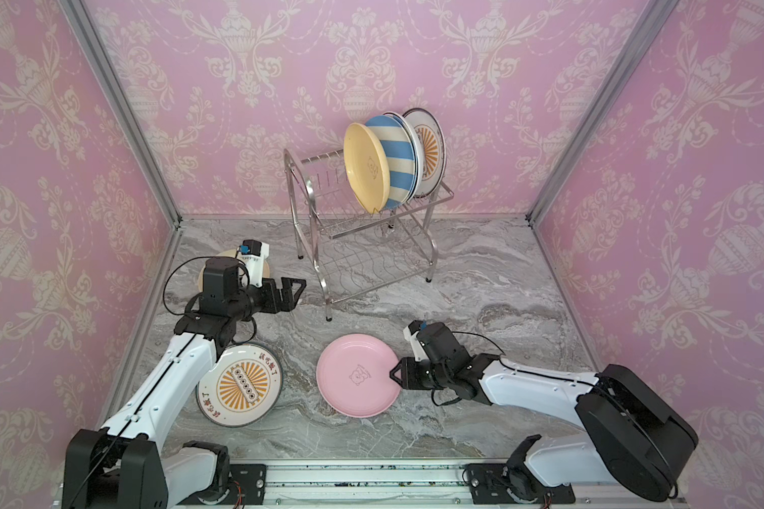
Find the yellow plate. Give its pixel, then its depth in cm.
(367, 172), 86.0 cm
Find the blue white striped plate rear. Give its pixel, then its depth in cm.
(402, 163), 79.0 cm
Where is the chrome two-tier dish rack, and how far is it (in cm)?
(353, 252), 107.6 cm
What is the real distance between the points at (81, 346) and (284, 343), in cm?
44.9
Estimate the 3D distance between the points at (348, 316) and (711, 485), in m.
0.769
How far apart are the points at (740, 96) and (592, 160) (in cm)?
36.2
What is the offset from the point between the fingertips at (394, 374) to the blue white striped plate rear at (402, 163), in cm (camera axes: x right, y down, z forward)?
0.1, -47.7, -9.9
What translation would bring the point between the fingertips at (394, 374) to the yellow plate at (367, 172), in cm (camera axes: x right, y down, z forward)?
-6.8, -47.3, -2.9
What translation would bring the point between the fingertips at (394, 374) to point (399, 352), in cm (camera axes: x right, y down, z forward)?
2.1, -3.8, 5.3
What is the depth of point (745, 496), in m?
0.633
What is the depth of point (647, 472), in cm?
42.0
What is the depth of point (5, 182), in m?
0.629
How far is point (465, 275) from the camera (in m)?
1.089
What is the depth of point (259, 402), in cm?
85.5
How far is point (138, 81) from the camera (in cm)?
92.3
